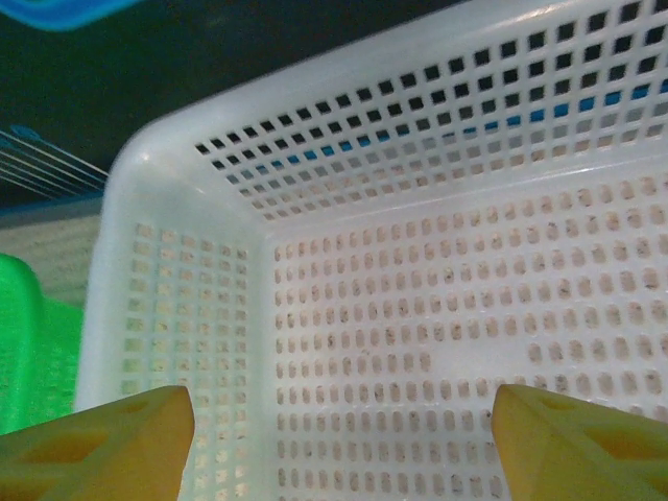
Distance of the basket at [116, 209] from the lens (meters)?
0.216
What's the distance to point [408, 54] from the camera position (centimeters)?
16.6
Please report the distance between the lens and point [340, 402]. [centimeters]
24.1
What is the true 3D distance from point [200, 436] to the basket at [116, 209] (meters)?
0.134
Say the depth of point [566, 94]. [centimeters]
18.1
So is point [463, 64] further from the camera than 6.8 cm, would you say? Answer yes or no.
yes
